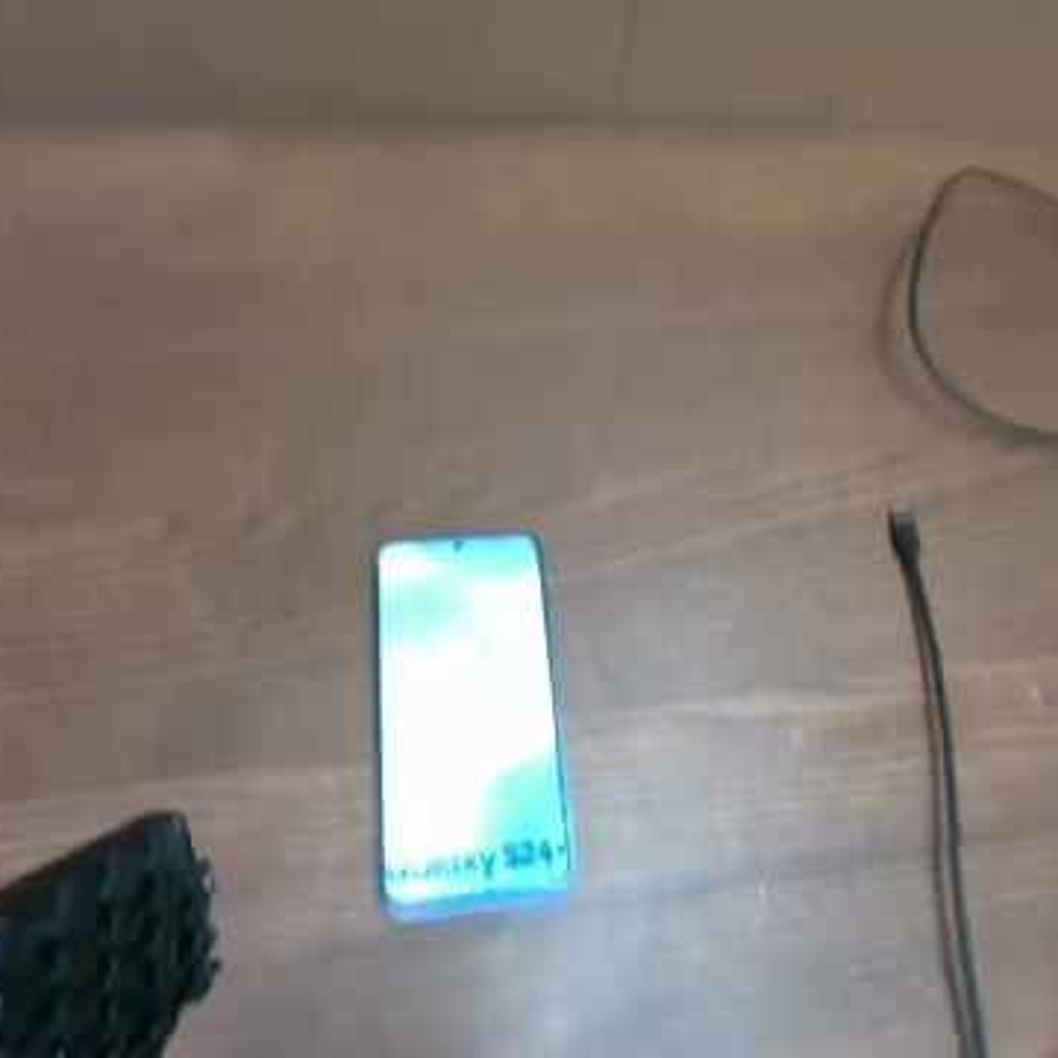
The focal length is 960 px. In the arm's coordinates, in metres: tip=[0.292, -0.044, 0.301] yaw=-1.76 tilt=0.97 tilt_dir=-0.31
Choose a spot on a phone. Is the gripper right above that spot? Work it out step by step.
Phone: at (474, 783)
Spot straight below the gripper: (516, 1008)
Gap right in the picture ≈ -0.024 m
Gap up in the picture ≈ 0.083 m
Picture right, in the arm's axes = (cos(yaw), sin(yaw)) = (cos(-1.76), sin(-1.76)) = (-0.188, -0.982)
Picture up, in the arm's axes = (-sin(yaw), cos(yaw)) = (0.982, -0.188)
Move = gap right * picture right + gap up * picture up = -0.024 * (-0.188, -0.982) + 0.083 * (0.982, -0.188) = (0.086, 0.008) m
Goal = tip + move = (0.292, -0.044) + (0.086, 0.008) = (0.378, -0.036) m
Distance to move = sqrt(0.086^2 + 0.008^2) = 0.086 m
Lined up (within 0.02 m)? 0.086 >= 0.02, so no
